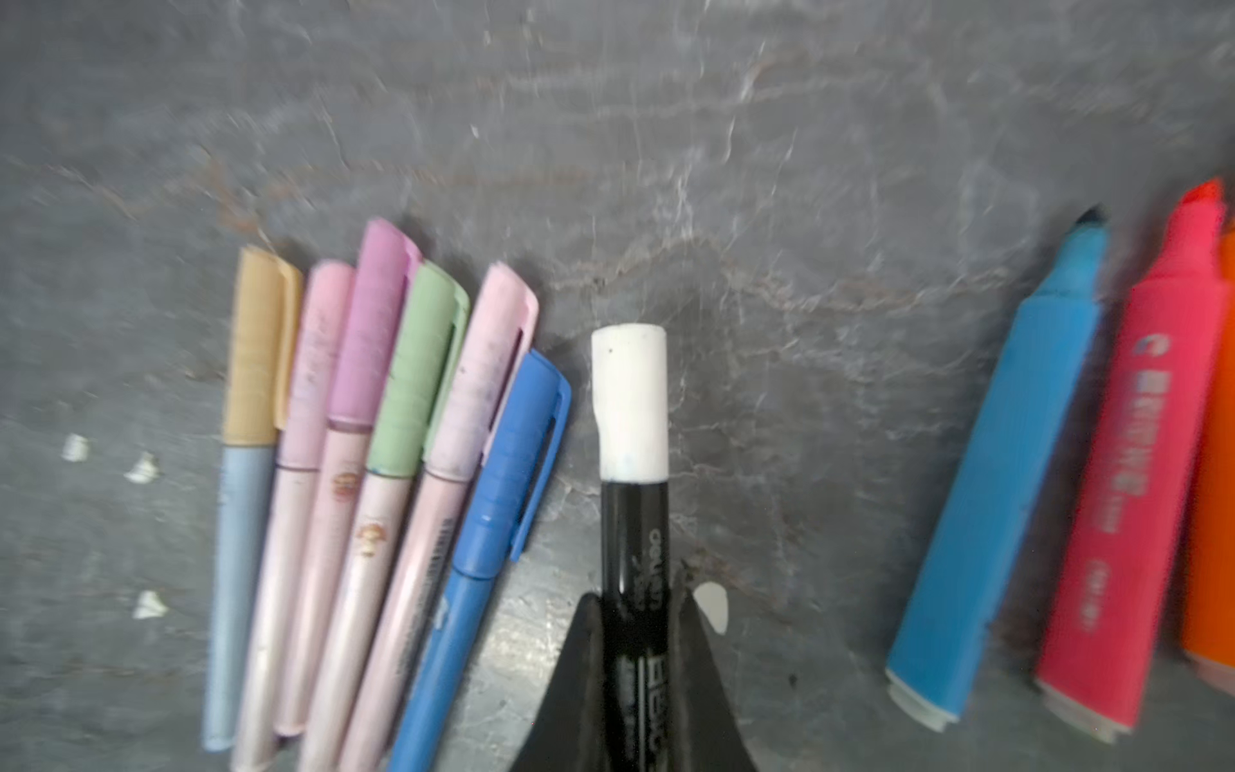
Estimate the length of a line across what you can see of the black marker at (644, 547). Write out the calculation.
True span: about 1.3 cm
Edges: (603, 548), (668, 547)
Span in the image = sqrt((668 - 603)^2 + (548 - 547)^2) = 65 px
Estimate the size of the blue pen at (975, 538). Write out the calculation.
True span: about 12.2 cm
Edges: (913, 717), (1091, 209)
Span in the image = sqrt((1091 - 913)^2 + (717 - 209)^2) = 538 px
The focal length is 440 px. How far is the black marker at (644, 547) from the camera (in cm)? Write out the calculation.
Distance = focal length * true span / span in the image = 440 * 1.3 / 65 = 8.8 cm
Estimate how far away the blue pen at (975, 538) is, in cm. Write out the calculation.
Distance = focal length * true span / span in the image = 440 * 12.2 / 538 = 10.0 cm
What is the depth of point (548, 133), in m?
0.140
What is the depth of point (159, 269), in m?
0.154
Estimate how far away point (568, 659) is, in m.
0.076
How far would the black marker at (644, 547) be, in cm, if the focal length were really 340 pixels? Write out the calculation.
Distance = focal length * true span / span in the image = 340 * 1.3 / 65 = 6.8 cm
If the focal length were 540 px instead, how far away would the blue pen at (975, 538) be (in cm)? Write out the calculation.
Distance = focal length * true span / span in the image = 540 * 12.2 / 538 = 12.2 cm
